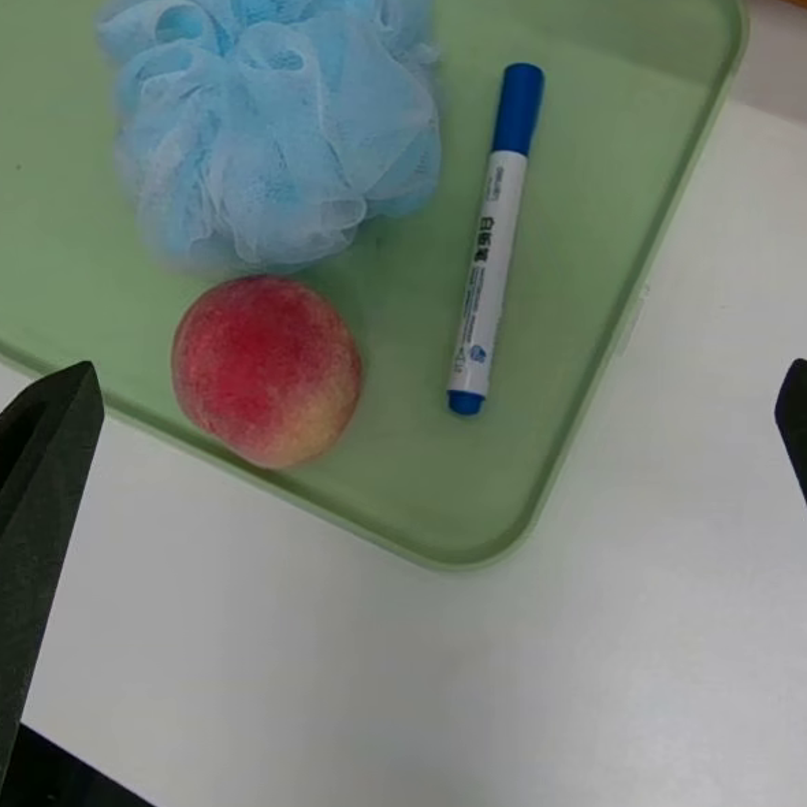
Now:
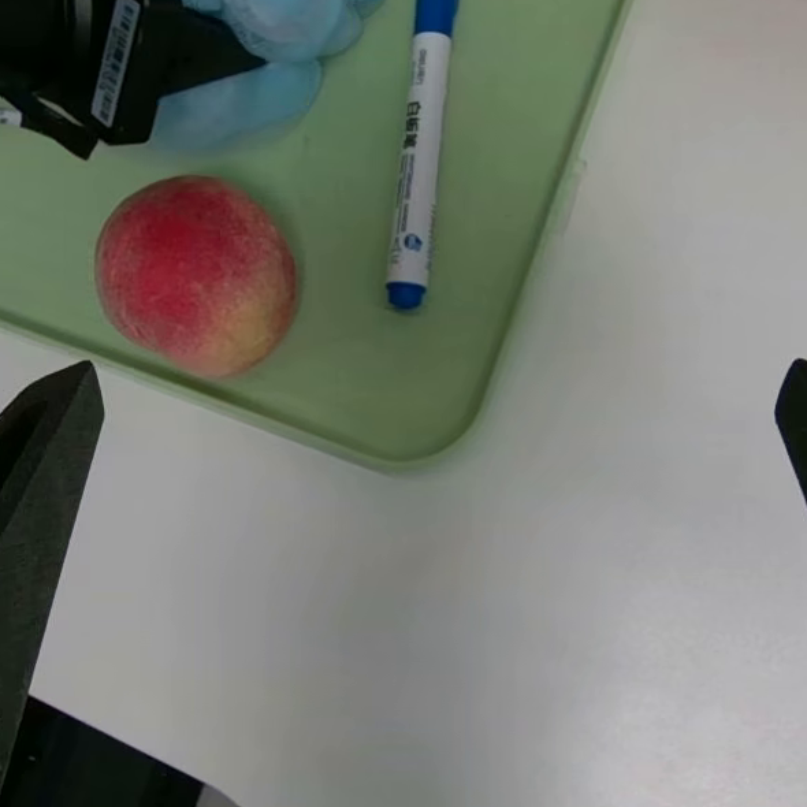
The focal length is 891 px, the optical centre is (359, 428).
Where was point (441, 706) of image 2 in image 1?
[469, 804]
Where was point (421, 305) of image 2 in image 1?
[480, 413]
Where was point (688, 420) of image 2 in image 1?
[731, 550]
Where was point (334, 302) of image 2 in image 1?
[395, 401]
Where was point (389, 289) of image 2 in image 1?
[449, 396]
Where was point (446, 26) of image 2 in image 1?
[523, 146]
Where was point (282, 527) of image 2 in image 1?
[327, 614]
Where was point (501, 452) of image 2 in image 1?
[546, 562]
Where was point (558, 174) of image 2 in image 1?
[622, 298]
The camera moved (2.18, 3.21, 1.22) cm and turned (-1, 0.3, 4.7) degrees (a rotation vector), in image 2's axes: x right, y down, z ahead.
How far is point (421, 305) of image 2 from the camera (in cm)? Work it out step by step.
Same point in image 1: (480, 413)
Lens distortion: small
Corrected for the turn = (480, 413) rotated by (1, -0.3, -4.7) degrees = (473, 388)
Shift in y = 388 - 305 = 83 px
Pixels from centre = 388 - 428 = -40 px
Depth = (focal length · move down - pixels from centre · move ahead) / shift = (891 · 3.21 - (-40) · 1.22) / 83 = (2860.11 - (-48.8)) / 83 = 2908.91 / 83 = 35.0 cm
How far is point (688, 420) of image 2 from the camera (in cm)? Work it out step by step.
Same point in image 1: (731, 550)
Lens distortion: small
Corrected for the turn = (731, 550) rotated by (1, -0.3, -4.7) degrees = (733, 503)
Shift in y = 503 - 420 = 83 px
Pixels from centre = 503 - 428 = 75 px
Depth = (focal length · move down - pixels from centre · move ahead) / shift = (891 · 3.21 - 75 · 1.22) / 83 = (2860.11 - 91.5) / 83 = 2768.61 / 83 = 33.4 cm
